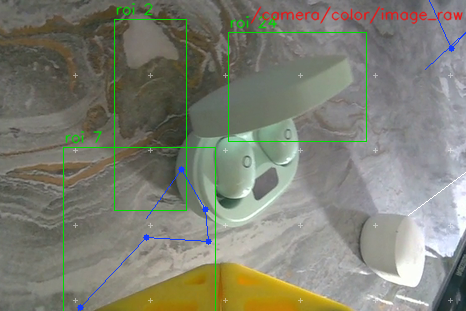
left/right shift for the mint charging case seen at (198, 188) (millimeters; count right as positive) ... -7
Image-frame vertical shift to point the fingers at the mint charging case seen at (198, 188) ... up
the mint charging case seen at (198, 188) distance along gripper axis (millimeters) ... 25
